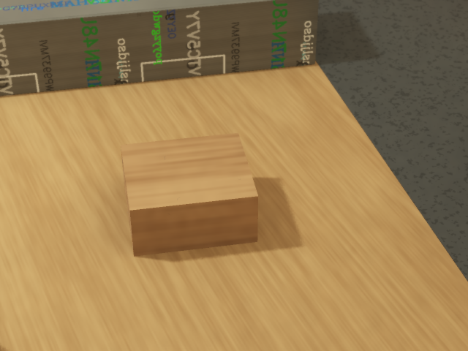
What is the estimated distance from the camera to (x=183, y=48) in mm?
439

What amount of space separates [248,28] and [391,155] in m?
0.093

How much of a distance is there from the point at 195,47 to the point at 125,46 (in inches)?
1.28

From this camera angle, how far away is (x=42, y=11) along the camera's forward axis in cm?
42.3

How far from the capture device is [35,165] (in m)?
0.395

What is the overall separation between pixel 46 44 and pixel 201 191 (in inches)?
4.91

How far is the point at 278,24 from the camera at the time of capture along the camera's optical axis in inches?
17.37

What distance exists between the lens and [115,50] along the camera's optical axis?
1.421 feet

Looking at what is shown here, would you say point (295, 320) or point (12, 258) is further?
point (12, 258)

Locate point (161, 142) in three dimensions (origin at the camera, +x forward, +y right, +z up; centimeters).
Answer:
(37.0, -2.8, 1.3)

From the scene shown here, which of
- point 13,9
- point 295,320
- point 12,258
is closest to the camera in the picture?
point 295,320

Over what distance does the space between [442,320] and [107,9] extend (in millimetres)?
204

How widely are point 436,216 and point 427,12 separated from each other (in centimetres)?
17.0

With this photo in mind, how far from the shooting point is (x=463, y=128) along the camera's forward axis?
0.415 metres

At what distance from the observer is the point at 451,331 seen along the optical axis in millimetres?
320

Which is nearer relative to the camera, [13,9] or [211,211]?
[211,211]

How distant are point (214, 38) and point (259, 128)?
2.06 inches

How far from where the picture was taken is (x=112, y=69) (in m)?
0.439

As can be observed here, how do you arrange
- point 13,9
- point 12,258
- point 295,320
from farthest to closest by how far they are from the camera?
point 13,9
point 12,258
point 295,320

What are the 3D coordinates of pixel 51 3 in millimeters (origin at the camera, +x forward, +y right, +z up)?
(430, -82, 78)

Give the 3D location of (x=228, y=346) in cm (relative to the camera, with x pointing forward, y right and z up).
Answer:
(31.5, -0.2, -5.7)

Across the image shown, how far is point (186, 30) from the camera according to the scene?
43.4cm
